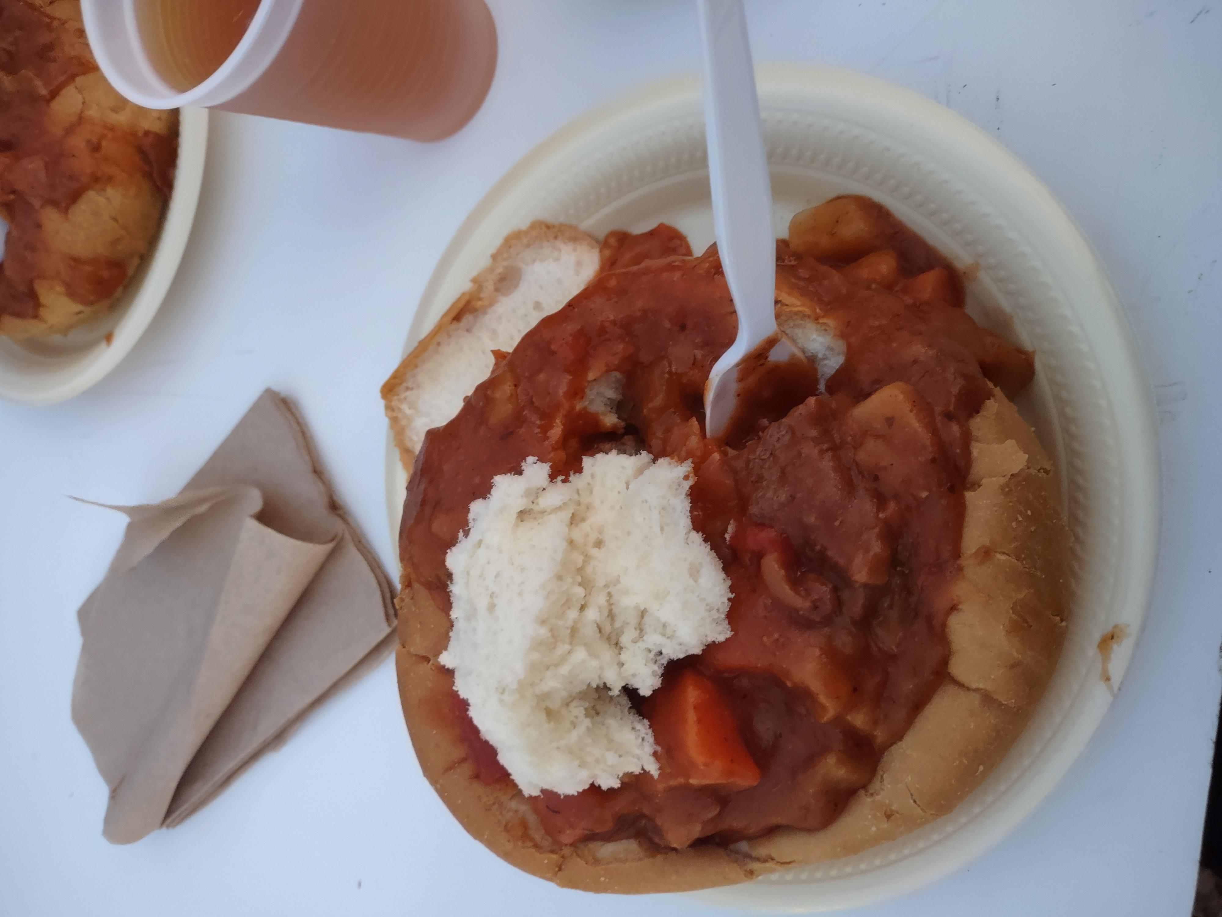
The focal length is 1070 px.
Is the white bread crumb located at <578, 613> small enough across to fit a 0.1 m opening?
yep
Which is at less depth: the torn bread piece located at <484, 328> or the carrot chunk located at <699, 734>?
carrot chunk
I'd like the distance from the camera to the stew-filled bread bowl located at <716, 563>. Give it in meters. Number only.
0.256
